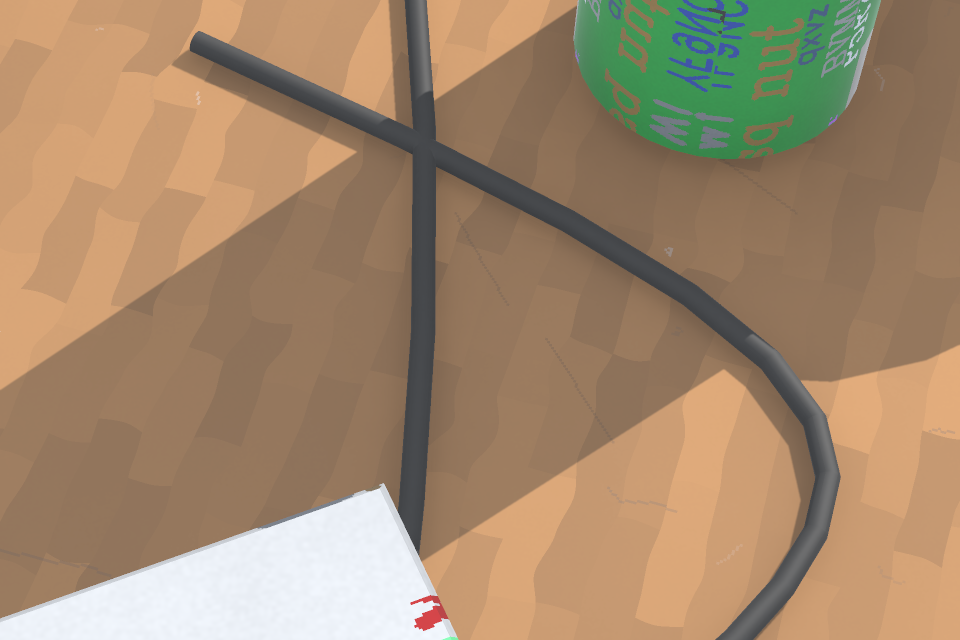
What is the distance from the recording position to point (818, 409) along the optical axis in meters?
0.486

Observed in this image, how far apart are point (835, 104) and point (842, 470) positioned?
0.277 ft

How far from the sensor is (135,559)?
0.465 m

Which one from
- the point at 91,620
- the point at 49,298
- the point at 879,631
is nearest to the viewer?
the point at 91,620

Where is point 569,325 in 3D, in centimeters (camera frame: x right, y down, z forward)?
(1.9, 0.1, 50.1)

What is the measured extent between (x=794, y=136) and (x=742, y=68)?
0.030 meters

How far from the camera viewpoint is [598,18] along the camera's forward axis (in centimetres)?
51.0

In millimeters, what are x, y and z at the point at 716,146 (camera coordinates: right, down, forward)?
(50, -37, 516)

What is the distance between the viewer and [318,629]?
0.729 feet

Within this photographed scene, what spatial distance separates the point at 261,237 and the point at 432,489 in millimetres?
71

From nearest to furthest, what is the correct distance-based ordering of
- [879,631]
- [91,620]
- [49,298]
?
[91,620] < [879,631] < [49,298]

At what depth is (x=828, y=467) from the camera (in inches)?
18.83

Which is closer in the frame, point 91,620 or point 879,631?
point 91,620

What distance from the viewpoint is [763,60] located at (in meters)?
0.493

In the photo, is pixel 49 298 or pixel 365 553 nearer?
pixel 365 553

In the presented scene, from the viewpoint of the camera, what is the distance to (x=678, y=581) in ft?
1.536

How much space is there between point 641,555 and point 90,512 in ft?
0.353

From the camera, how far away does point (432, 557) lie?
0.468m

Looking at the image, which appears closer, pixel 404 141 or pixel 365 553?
pixel 365 553

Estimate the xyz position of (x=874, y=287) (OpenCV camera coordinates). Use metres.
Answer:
(0.083, -0.007, 0.510)

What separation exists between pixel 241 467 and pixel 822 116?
14.7 centimetres

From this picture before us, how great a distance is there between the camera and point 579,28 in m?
0.525
